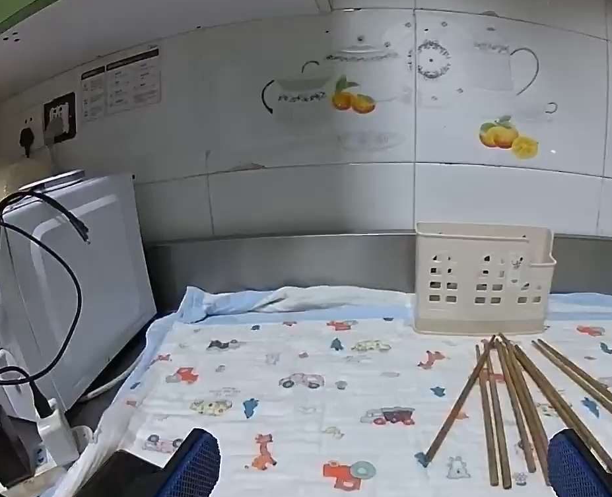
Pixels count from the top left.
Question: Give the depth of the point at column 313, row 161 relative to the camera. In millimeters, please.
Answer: The camera is 628 millimeters from the point at column 313, row 161.

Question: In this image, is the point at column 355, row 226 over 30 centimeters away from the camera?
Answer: Yes

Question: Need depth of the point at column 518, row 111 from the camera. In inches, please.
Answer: Its depth is about 21.8 inches.

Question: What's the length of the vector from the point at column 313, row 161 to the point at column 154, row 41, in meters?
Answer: My estimate is 0.357 meters.

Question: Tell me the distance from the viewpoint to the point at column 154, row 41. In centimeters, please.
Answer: I'd say 59.9 centimeters.

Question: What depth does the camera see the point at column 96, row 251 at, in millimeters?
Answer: The camera is 497 millimeters from the point at column 96, row 251.

